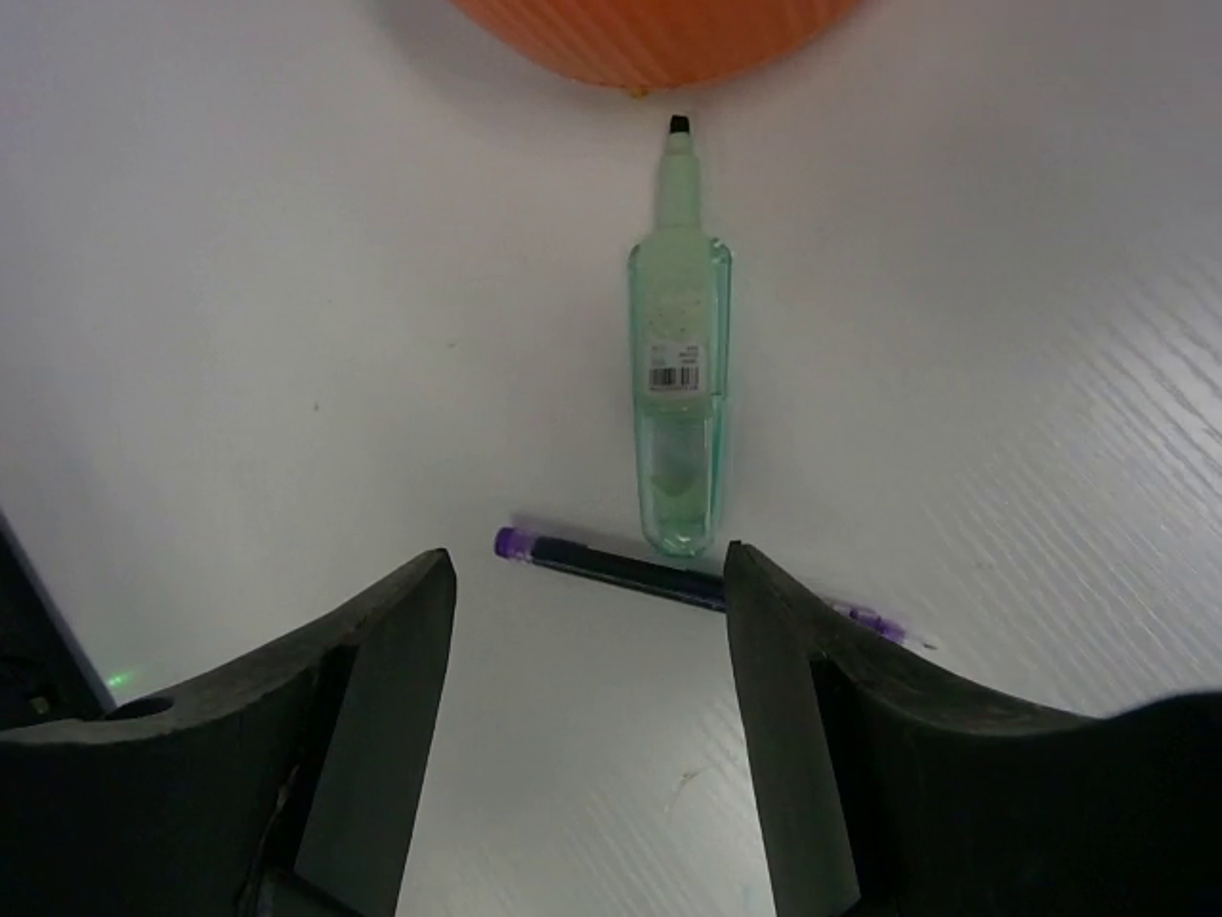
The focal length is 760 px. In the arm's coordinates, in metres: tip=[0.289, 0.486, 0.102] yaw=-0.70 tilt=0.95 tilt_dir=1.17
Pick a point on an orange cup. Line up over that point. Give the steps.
Orange cup: pixel (604, 42)
Spot straight below the gripper: (679, 538)
Gap right in the picture ≈ 0.001 m
Gap up in the picture ≈ 0.108 m
Picture right, in the arm's axes = (cos(yaw), sin(yaw)) = (cos(-0.70), sin(-0.70)) = (0.765, -0.644)
Picture up, in the arm's axes = (-sin(yaw), cos(yaw)) = (0.644, 0.765)
Move = gap right * picture right + gap up * picture up = 0.001 * (0.765, -0.644) + 0.108 * (0.644, 0.765) = (0.070, 0.082) m
Target = tip + move = (0.289, 0.486) + (0.070, 0.082) = (0.359, 0.568) m
Length of the move = sqrt(0.070^2 + 0.082^2) = 0.108 m
Lined up before moving (within 0.02 m)? 0.108 >= 0.02, so no
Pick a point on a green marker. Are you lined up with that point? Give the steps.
Green marker: pixel (676, 266)
Spot straight below the gripper: (679, 538)
Gap right in the picture ≈ 0.003 m
Gap up in the picture ≈ 0.071 m
Picture right, in the arm's axes = (cos(yaw), sin(yaw)) = (cos(-0.70), sin(-0.70)) = (0.765, -0.644)
Picture up, in the arm's axes = (-sin(yaw), cos(yaw)) = (0.644, 0.765)
Move = gap right * picture right + gap up * picture up = 0.003 * (0.765, -0.644) + 0.071 * (0.644, 0.765) = (0.048, 0.052) m
Target = tip + move = (0.289, 0.486) + (0.048, 0.052) = (0.337, 0.538) m
Length of the move = sqrt(0.048^2 + 0.052^2) = 0.071 m
Lined up (within 0.02 m)? 0.071 >= 0.02, so no
